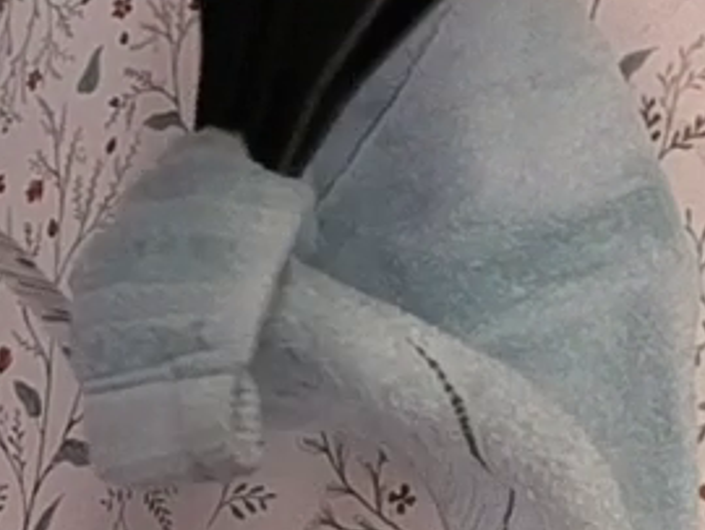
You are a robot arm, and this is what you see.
Input: So how far is the surface at [656, 147] from the surface at [92, 66]?
a. 22.9 inches
b. 13.4 inches
Output: b. 13.4 inches
Input: So how far is the surface at [656, 434] from the surface at [562, 97]?
a. 1.8 inches
b. 5.7 inches
c. 3.3 inches
d. 1.0 inches
Output: b. 5.7 inches
Input: So how far is the surface at [184, 79] from the surface at [497, 356]?
a. 36.5 inches
b. 9.4 inches
c. 18.5 inches
Output: b. 9.4 inches
Input: Would the surface at [562, 97] be farther from the viewpoint than the surface at [92, 66]?
a. No
b. Yes
Output: a. No
Input: The surface at [184, 79] vs the surface at [656, 434]: is the first one nearer the camera?
a. Yes
b. No
Output: b. No
Input: Which one is closer up, the surface at [656, 147] or the surface at [338, 165]?
a. the surface at [338, 165]
b. the surface at [656, 147]
Output: b. the surface at [656, 147]
Input: Distance of the surface at [497, 356] from the lens?
a. 14.5 inches
b. 9.6 inches
Output: a. 14.5 inches
